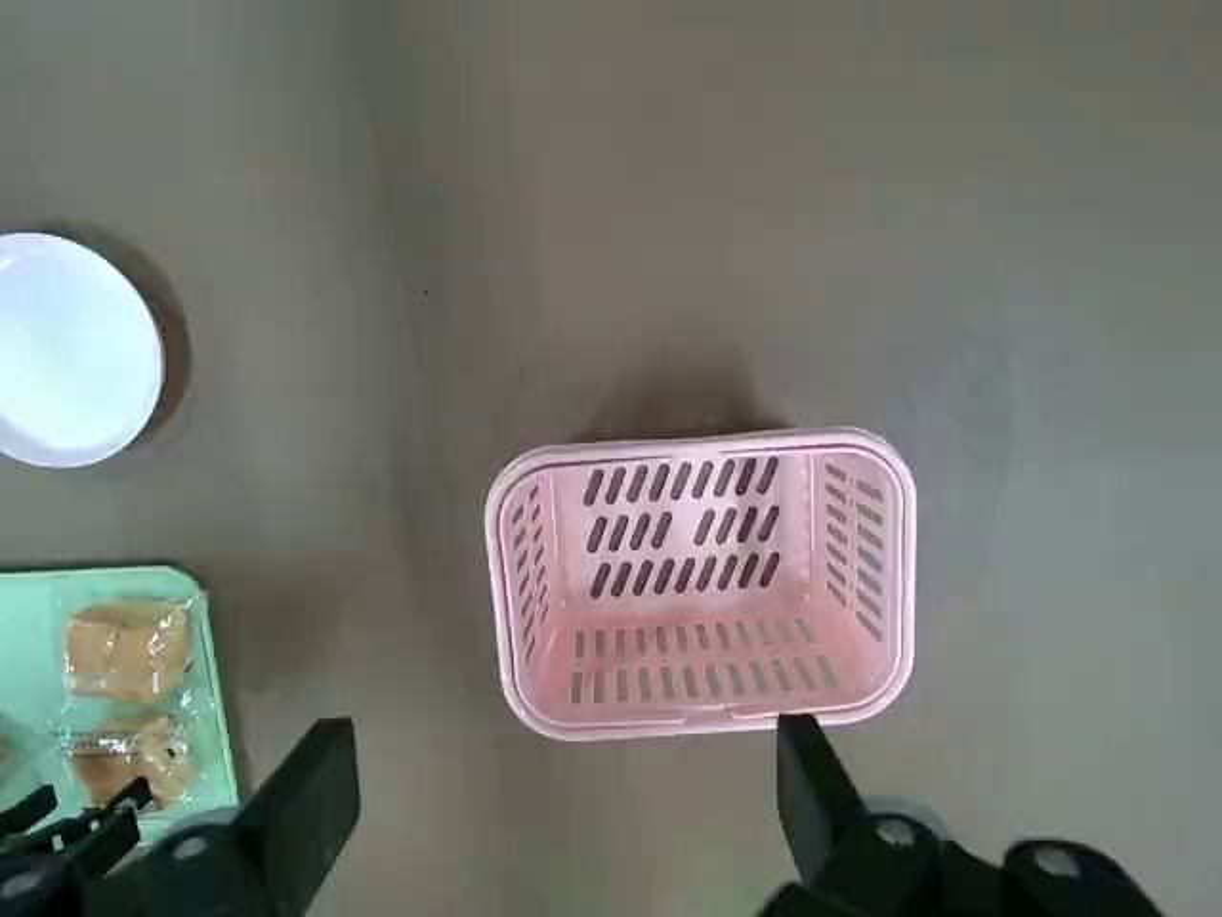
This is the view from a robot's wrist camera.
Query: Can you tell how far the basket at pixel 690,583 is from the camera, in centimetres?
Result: Approx. 62.7 cm
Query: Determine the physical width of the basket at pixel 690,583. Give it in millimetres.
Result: Approx. 269 mm
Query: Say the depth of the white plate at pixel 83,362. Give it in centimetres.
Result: Approx. 59.1 cm
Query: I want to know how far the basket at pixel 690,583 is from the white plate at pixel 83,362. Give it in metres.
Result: Approx. 0.527 m
